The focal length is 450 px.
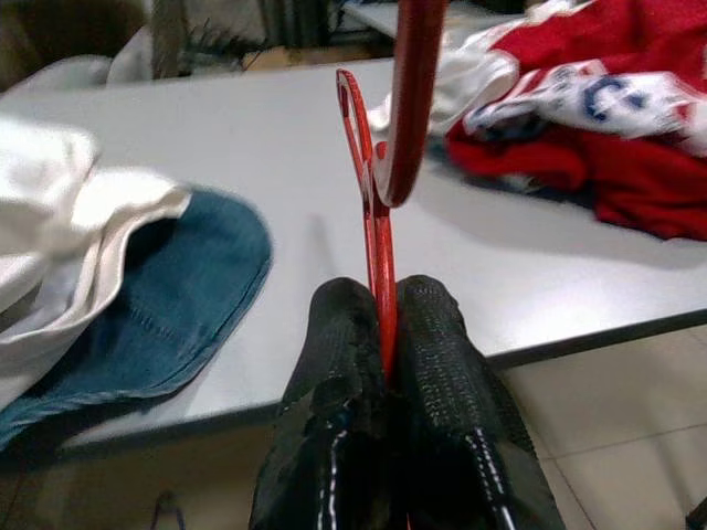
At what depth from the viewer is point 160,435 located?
23.3 cm

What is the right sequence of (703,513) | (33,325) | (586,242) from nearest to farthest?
(33,325) < (586,242) < (703,513)

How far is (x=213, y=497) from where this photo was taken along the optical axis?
85.7 cm

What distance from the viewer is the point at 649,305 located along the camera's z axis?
0.951ft

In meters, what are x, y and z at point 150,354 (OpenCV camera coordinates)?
(-0.128, 0.058, 0.263)

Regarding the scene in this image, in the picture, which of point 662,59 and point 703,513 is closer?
point 662,59

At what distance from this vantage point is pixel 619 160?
1.117 ft

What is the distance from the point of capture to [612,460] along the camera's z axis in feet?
2.850

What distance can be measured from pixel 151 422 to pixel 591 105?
370 mm

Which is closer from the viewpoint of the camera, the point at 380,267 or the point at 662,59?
the point at 380,267

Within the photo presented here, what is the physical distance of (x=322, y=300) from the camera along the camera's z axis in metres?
0.083

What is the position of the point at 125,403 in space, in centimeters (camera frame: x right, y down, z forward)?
(-13.1, 8.0, 24.0)

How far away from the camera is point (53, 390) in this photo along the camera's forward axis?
24.2 centimetres

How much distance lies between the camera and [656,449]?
880mm

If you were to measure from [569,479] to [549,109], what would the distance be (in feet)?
2.582

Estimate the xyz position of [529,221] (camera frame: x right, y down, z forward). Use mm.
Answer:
(145, -33, 372)

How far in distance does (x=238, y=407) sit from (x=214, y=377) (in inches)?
1.08

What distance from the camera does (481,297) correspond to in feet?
0.988

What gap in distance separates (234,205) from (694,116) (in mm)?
376

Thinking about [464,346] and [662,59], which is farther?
[662,59]

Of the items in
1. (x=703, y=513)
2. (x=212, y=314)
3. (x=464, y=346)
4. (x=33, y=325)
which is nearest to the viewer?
(x=464, y=346)

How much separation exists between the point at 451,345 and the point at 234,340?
0.760ft

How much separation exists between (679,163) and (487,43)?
311 mm
